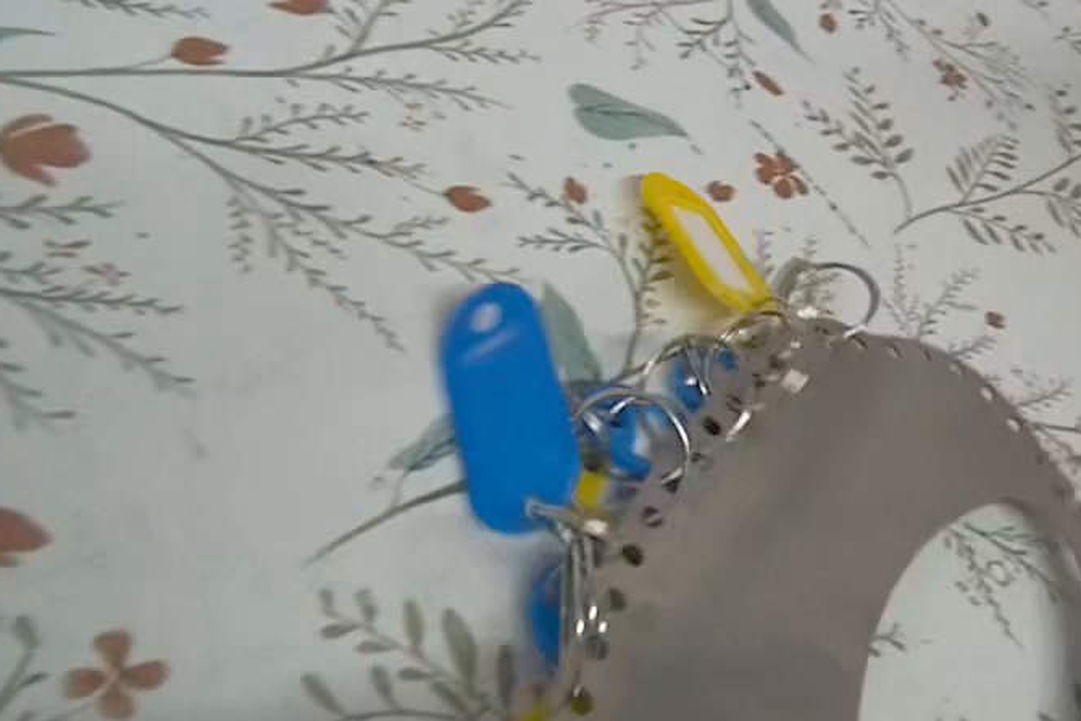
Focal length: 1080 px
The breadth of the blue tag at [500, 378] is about 2.1 centimeters.
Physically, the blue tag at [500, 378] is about 4.8 centimeters in length.
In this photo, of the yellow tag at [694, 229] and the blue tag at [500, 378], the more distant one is the yellow tag.
